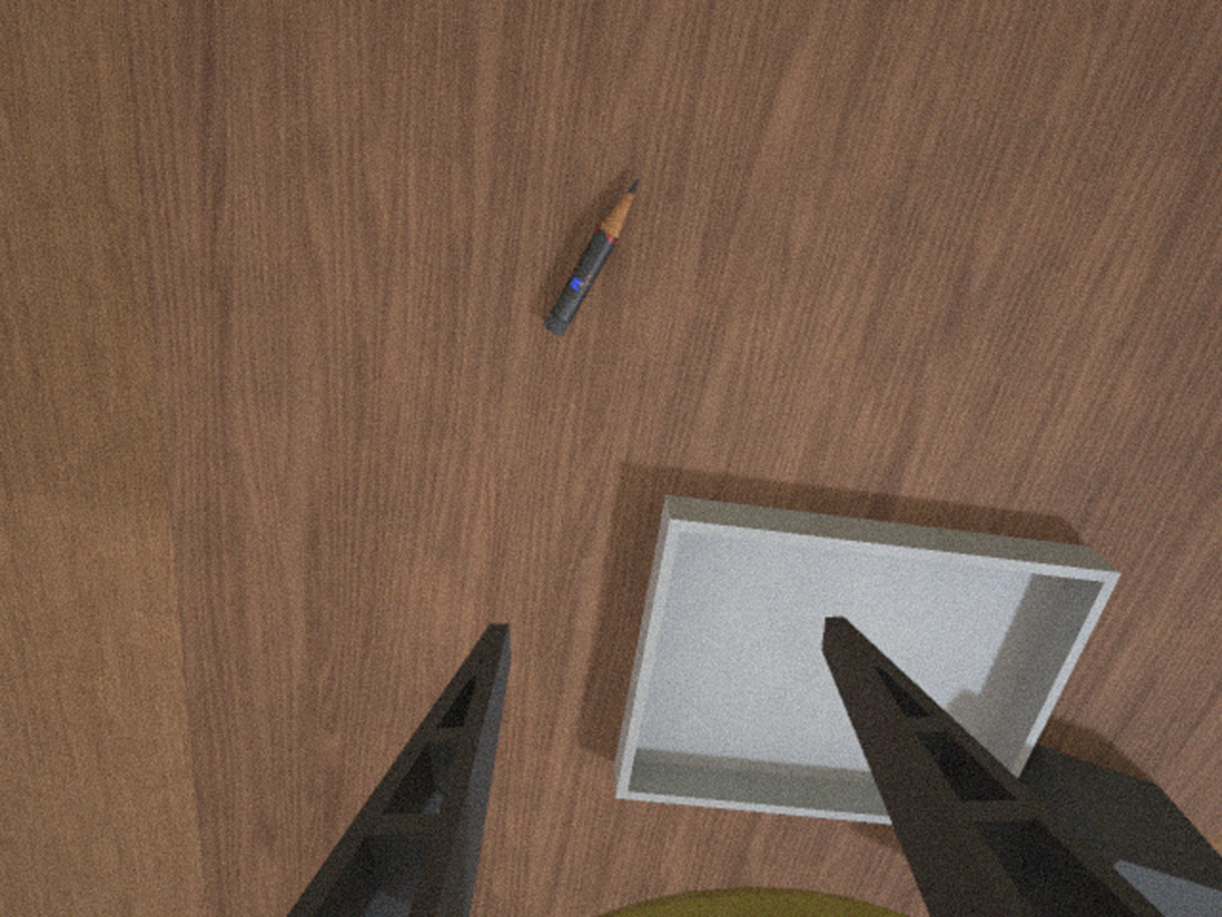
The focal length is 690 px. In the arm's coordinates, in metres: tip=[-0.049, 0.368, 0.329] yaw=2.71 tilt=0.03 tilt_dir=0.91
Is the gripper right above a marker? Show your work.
Marker: pixel (589, 266)
Going straight down, the gripper lands at: (629, 339)
Error right in the image ≈ -0.023 m
Error up in the image ≈ 0.045 m
Image right, in the arm's axes = (cos(yaw), sin(yaw)) = (cos(2.71), sin(2.71)) = (-0.908, 0.418)
Image up, in the arm's axes = (-sin(yaw), cos(yaw)) = (-0.418, -0.908)
Move = error right * image right + error up * image up = -0.023 * (-0.908, 0.418) + 0.045 * (-0.418, -0.908) = (0.002, -0.050) m
New position = tip + move = (-0.049, 0.368) + (0.002, -0.050) = (-0.047, 0.318) m
Length of the move = sqrt(0.002^2 + (-0.050)^2) = 0.050 m
Lined up (within 0.02 m)? 0.050 >= 0.02, so no
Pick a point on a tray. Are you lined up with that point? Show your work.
Tray: pixel (770, 675)
Going straight down, the gripper lands at: (629, 339)
Error right in the image ≈ 0.105 m
Error up in the image ≈ -0.253 m
Image right, in the arm's axes = (cos(yaw), sin(yaw)) = (cos(2.71), sin(2.71)) = (-0.908, 0.418)
Image up, in the arm's axes = (-sin(yaw), cos(yaw)) = (-0.418, -0.908)
Move = error right * image right + error up * image up = 0.105 * (-0.908, 0.418) + (-0.253) * (-0.418, -0.908) = (0.010, 0.274) m
New position = tip + move = (-0.049, 0.368) + (0.010, 0.274) = (-0.039, 0.642) m
Length of the move = sqrt(0.010^2 + 0.274^2) = 0.274 m
Lined up (within 0.02 m)? 0.274 >= 0.02, so no
